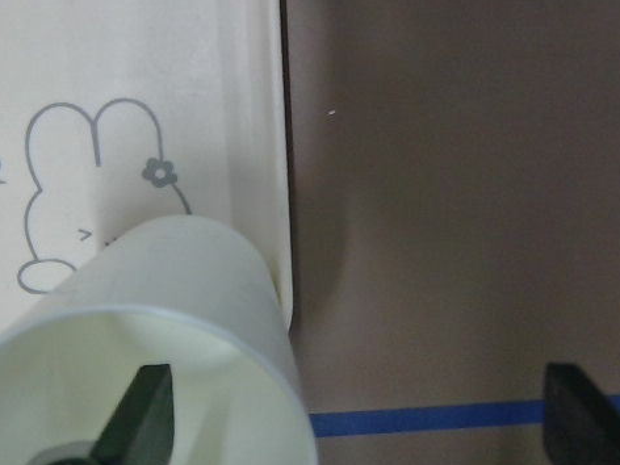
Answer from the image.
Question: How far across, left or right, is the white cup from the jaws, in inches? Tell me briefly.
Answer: It comes to 1.6 inches left.

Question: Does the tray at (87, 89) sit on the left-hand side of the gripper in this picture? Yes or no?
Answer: Yes

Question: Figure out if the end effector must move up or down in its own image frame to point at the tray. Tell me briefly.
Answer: Looks like up.

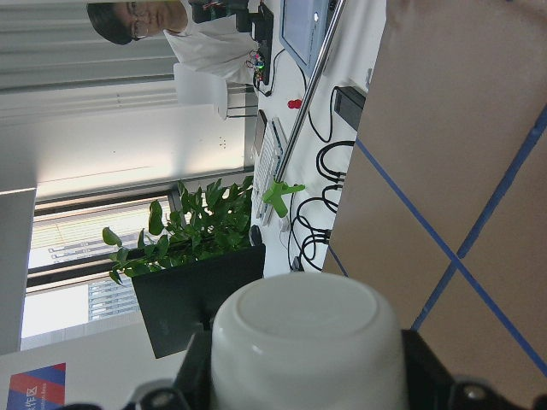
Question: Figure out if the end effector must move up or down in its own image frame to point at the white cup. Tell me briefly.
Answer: Looks like up.

